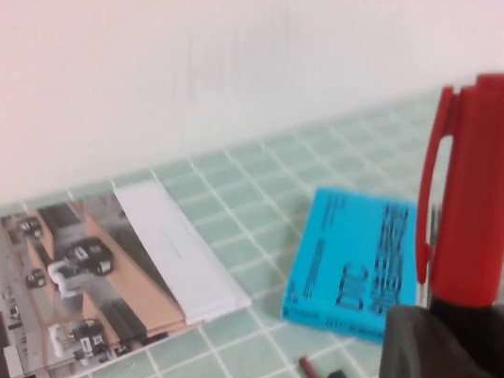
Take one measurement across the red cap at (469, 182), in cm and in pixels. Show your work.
Actual span ≈ 4.2 cm
Edge pixels: (446, 302), (491, 73)
Span in pixels = √((491 - 446)² + (302 - 73)²) = 233 px
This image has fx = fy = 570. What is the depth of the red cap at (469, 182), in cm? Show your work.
Depth = focal length · actual span / span in pixels = 570 · 4.2 / 233 = 10.3 cm
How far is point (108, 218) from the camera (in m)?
0.588
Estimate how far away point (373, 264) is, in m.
0.520
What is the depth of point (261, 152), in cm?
70.7
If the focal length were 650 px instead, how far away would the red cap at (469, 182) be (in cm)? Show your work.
Depth = focal length · actual span / span in pixels = 650 · 4.2 / 233 = 11.7 cm
